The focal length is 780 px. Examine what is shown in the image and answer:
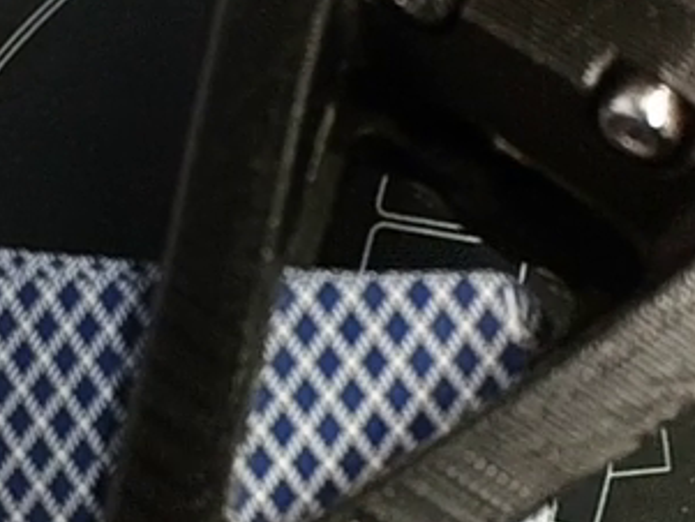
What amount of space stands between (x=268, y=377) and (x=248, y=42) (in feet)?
0.096

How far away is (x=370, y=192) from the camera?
9.12 inches

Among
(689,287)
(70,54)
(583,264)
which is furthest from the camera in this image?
(70,54)

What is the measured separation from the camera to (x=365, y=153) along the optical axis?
0.312 feet

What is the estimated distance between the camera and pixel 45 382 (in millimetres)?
71

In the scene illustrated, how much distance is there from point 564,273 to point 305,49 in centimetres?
4.1

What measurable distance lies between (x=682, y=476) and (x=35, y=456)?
17.0cm

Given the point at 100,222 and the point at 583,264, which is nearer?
the point at 583,264

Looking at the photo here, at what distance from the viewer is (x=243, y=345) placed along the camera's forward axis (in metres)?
0.063

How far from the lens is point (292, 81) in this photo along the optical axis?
0.063 metres

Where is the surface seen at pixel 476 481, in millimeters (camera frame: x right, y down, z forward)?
(10, 18, 60)

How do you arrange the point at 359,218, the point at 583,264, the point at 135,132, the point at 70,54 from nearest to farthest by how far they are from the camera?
the point at 583,264 → the point at 359,218 → the point at 135,132 → the point at 70,54

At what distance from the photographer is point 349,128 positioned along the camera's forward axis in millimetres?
87

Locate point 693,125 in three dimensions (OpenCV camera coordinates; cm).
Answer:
(2.8, -1.1, 5.7)

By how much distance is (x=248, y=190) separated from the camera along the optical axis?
0.209ft

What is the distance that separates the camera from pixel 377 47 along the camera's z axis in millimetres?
70

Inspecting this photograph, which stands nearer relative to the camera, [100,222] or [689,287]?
[689,287]

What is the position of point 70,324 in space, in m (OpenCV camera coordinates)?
(-0.027, 0.006, 0.072)

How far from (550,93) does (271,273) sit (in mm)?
27

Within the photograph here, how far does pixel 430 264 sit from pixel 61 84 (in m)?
0.154

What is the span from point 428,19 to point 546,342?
3.2cm

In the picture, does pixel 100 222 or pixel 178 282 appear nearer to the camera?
pixel 178 282

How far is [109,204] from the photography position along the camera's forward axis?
0.244 m
